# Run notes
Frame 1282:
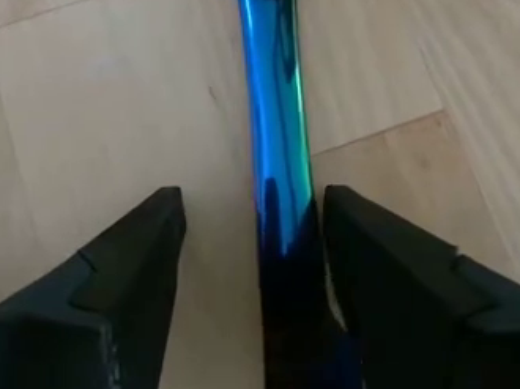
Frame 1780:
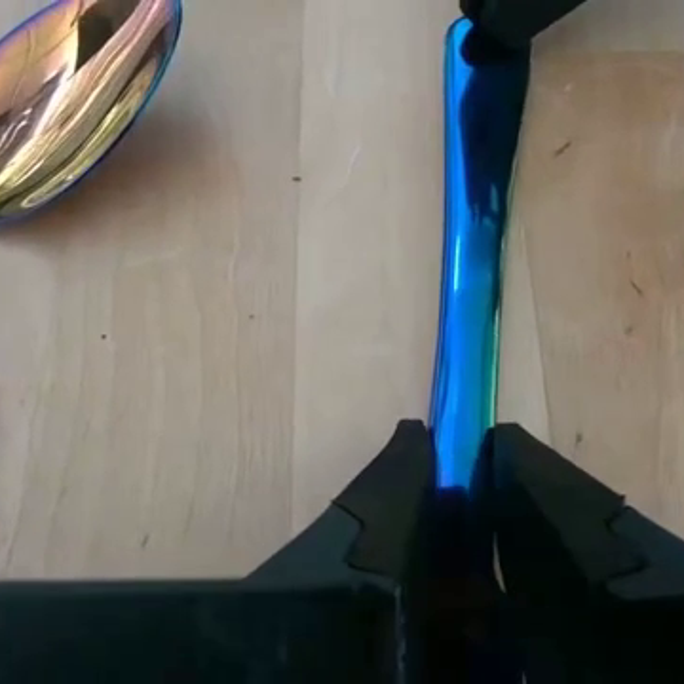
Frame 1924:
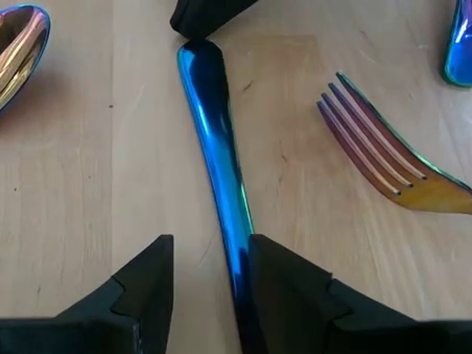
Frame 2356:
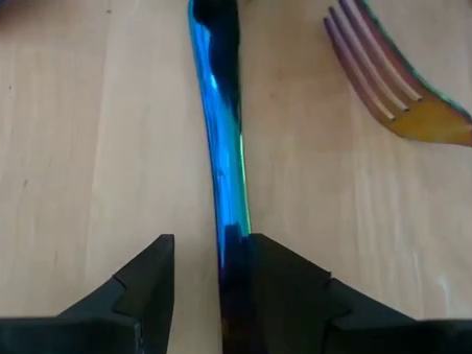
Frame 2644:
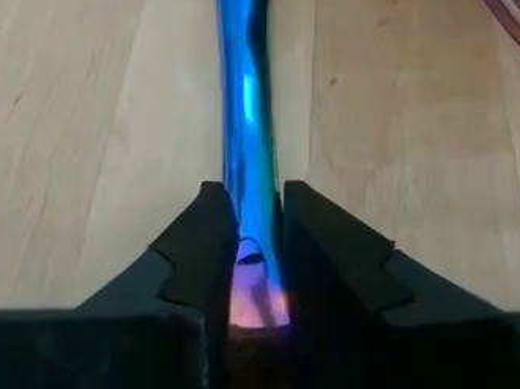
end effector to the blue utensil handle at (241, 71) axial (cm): 2.3
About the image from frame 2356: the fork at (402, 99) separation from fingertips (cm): 7.7
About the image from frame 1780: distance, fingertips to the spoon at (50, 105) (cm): 10.1
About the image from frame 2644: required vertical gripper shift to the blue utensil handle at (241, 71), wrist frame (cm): up 2.5
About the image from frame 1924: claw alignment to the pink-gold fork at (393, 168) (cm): right 6.2 and up 2.3
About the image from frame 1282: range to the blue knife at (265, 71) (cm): 10.2
